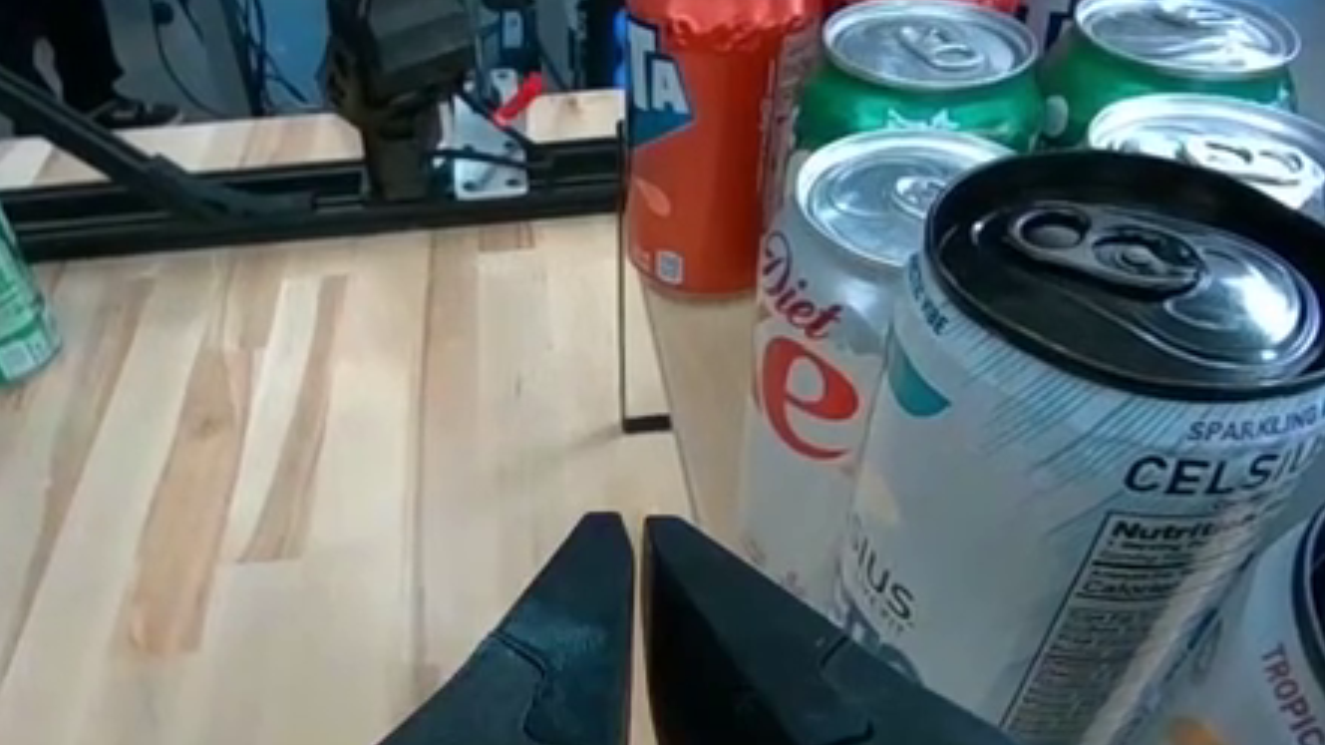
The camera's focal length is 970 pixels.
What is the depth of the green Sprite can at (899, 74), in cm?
24.8
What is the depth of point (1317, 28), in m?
2.793
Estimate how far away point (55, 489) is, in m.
0.521
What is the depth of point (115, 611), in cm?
46.0
